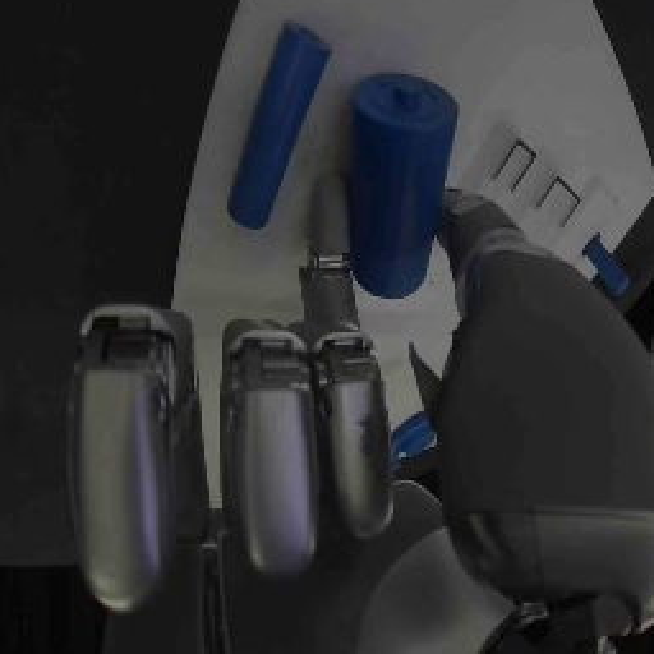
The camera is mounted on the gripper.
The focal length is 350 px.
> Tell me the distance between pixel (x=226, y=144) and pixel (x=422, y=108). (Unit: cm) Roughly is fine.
In the real scene, pixel (x=226, y=144) and pixel (x=422, y=108) are separated by 6 centimetres, point to point.
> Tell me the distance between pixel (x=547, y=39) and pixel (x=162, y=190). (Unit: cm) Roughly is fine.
In the real scene, pixel (x=547, y=39) and pixel (x=162, y=190) are separated by 16 centimetres, point to point.
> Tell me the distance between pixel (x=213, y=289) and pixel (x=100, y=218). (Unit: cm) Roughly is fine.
In the real scene, pixel (x=213, y=289) and pixel (x=100, y=218) are separated by 5 centimetres, point to point.
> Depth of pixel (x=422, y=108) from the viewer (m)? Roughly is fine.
The range from the camera to pixel (x=422, y=108) is 0.09 metres.
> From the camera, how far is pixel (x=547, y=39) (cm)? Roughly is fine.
The camera sees pixel (x=547, y=39) at a depth of 11 centimetres.
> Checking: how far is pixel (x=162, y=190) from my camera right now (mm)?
The estimated depth of pixel (x=162, y=190) from the camera is 107 millimetres.
